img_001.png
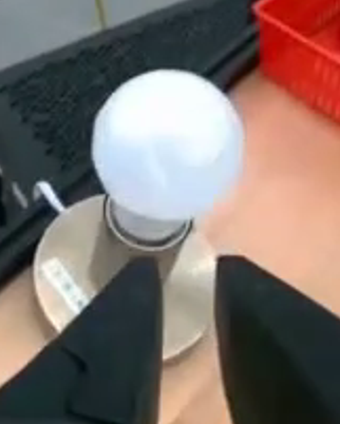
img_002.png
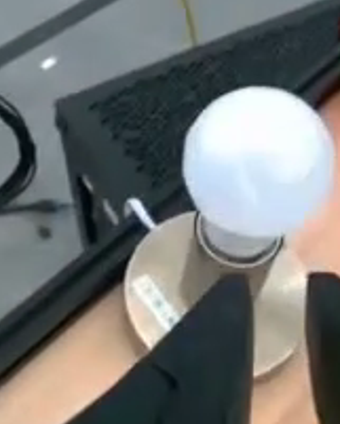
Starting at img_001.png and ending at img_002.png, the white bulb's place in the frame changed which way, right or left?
right
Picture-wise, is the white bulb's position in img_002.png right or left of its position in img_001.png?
right
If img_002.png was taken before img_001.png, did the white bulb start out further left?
no
